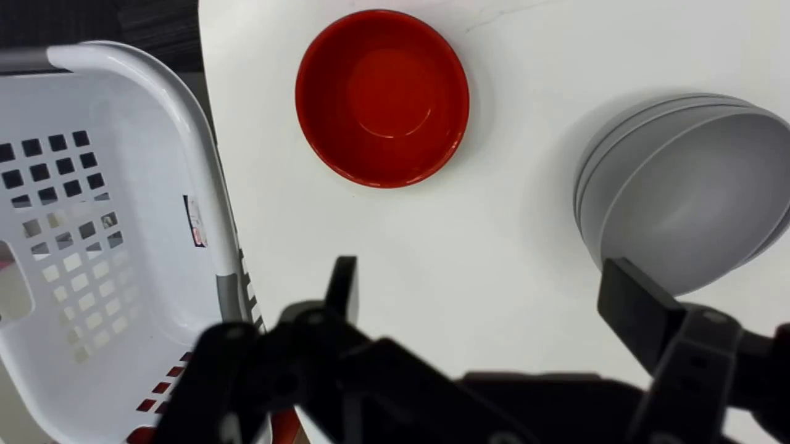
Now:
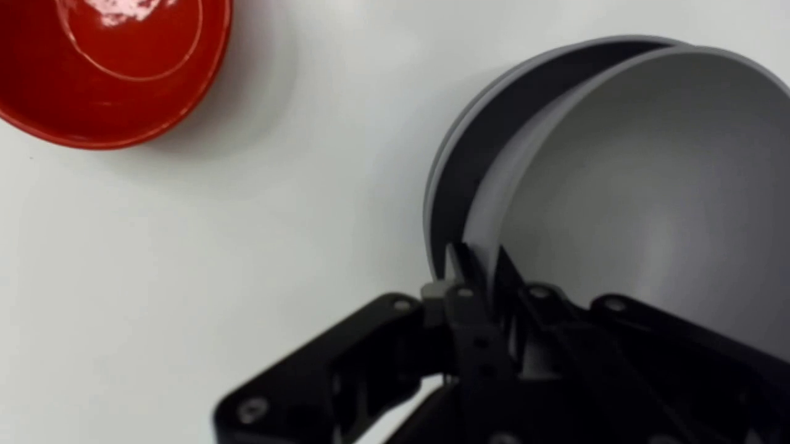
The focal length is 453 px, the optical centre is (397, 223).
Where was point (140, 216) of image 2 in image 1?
[420, 211]
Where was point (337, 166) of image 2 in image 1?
[534, 146]
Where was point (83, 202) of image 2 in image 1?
[386, 213]
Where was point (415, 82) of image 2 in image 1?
[575, 78]
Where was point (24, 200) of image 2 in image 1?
[355, 221]
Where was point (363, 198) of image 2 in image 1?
[556, 161]
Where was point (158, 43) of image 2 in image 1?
[410, 110]
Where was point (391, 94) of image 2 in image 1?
[560, 90]
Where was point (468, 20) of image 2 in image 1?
[603, 26]
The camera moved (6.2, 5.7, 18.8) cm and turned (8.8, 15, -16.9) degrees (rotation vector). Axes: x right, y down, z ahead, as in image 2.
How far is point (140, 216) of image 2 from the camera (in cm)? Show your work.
Match in image 1: (420, 211)
Lens distortion: small
With the camera's turn undone = (420, 211) rotated by (-8.8, -15, 16.9) degrees = (293, 270)
Parallax in x = 293 − 140 = 153 px
Pixels from centre = 293 − 397 = -104 px
Depth = (focal length × move right − pixels from centre × move ahead) / parallax = (453 × 6.2 − (-104) × 18.8) / 153 = (2808.6 − (-1955.2)) / 153 = 4763.8 / 153 = 31.1 cm
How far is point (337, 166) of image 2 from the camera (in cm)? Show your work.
Match in image 1: (534, 146)
Lens distortion: small
With the camera's turn undone = (534, 146) rotated by (-8.8, -15, 16.9) degrees = (418, 241)
Parallax in x = 418 − 337 = 81 px
Pixels from centre = 418 − 397 = 21 px
Depth = (focal length × move right − pixels from centre × move ahead) / parallax = (453 × 6.2 − 21 × 18.8) / 81 = (2808.6 − 394.8) / 81 = 2413.8 / 81 = 29.8 cm
